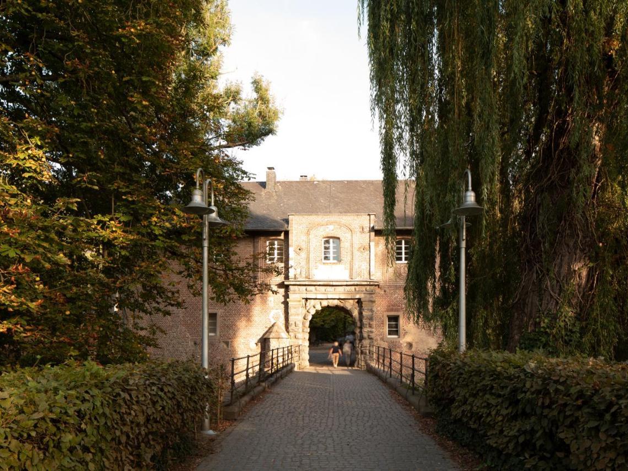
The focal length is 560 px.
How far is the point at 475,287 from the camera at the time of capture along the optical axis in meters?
9.68

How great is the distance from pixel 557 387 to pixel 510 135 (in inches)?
183

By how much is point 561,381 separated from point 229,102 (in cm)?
1710

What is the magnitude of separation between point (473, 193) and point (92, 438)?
5901 mm

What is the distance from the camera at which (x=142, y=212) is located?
32.8ft

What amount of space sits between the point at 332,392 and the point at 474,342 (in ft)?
18.9

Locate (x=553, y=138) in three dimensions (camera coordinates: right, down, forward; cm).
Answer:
(353, -142, 819)

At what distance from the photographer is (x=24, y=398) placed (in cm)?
370

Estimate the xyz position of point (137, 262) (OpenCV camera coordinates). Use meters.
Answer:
(-3.37, 0.51, 10.69)

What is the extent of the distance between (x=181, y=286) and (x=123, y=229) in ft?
58.0

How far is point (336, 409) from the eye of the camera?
11052 mm

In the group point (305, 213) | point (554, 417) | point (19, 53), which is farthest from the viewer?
point (305, 213)

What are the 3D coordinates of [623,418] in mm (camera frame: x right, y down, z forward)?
(2113, 1249, 3795)

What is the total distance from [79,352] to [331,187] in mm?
21970

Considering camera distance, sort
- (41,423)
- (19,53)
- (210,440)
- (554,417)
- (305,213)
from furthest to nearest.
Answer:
(305,213) → (19,53) → (210,440) → (554,417) → (41,423)

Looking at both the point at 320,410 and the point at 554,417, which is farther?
the point at 320,410

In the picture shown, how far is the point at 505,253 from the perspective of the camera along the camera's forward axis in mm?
9050

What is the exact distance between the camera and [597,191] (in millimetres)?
8028

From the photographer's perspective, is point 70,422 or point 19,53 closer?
point 70,422

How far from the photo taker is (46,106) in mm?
10439

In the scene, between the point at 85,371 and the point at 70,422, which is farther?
the point at 85,371

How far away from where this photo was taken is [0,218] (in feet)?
23.4

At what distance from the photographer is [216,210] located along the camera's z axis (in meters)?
9.17
